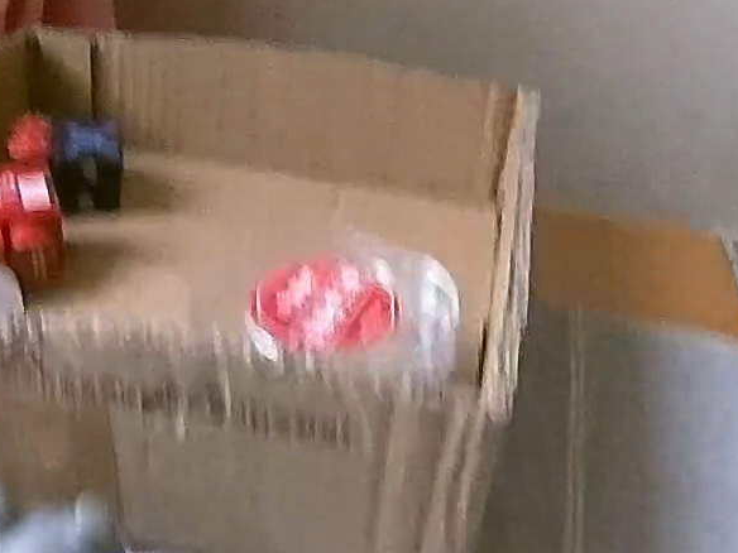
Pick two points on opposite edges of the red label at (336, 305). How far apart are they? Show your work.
Actual span ≈ 4.4 cm
Edge pixels: (252, 305), (397, 305)
Apparent span = 397 - 252 = 145 px
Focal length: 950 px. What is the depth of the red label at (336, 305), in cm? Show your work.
Distance from the camera = focal length × actual span / apparent span = 950 × 4.4 / 145 = 28.8 cm
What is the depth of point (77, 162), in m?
0.383
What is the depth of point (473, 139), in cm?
42.5
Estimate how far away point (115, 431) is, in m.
0.243
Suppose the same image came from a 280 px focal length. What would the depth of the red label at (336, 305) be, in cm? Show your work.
Distance from the camera = focal length × actual span / apparent span = 280 × 4.4 / 145 = 8.5 cm
